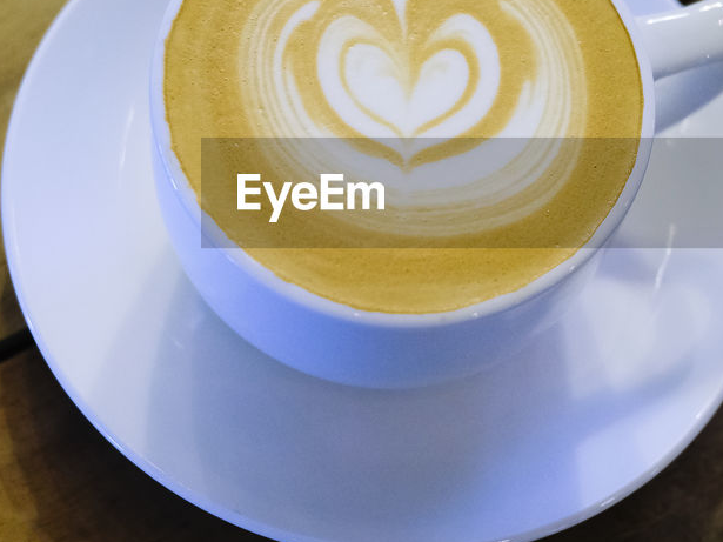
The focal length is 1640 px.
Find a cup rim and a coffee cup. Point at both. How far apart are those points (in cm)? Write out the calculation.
Cup rim: pixel (299, 292), depth ≈ 28.4 cm
Coffee cup: pixel (412, 99), depth ≈ 30.7 cm
Offset in the image plane ≈ 4.0 cm
Depth offset = 30.7 − 28.4 = 2.3 cm
Total distance = √(offset in the image plane² + depth offset²) = √(4.0² + 2.3²) = 4.6 cm
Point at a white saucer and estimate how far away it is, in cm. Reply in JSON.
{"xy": [328, 429], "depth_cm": 31.8}
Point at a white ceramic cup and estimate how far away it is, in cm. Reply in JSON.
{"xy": [457, 329], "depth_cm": 28.7}
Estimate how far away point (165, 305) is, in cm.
32.4
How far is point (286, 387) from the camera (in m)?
0.321
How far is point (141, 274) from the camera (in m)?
0.326
